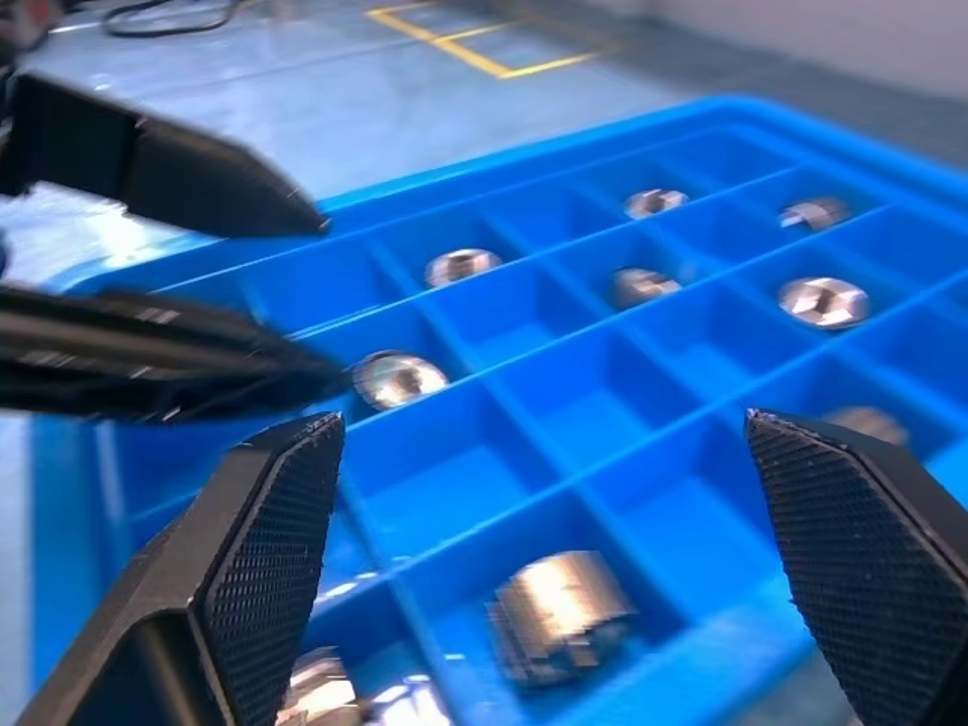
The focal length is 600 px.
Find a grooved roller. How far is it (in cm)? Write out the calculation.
Position in the image: (561, 608)
Endpoints: (496, 649), (620, 586)
Apparent size = √((620 - 496)² + (649 - 586)²) = 139 px
Actual size ≈ 3.6 cm
Distance = focal length · actual size / apparent size = 600 · 3.6 / 139 = 15.5 cm
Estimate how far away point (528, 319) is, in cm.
26.1
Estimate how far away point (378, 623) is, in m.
0.15
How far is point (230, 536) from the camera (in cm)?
6.5
